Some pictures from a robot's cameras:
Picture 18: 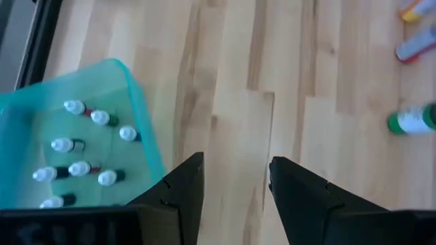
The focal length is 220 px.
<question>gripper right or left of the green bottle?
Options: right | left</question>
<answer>left</answer>
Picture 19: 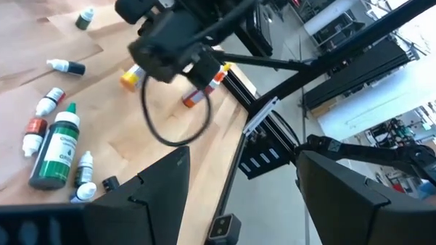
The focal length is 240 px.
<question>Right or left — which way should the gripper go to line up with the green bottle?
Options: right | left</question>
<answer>left</answer>
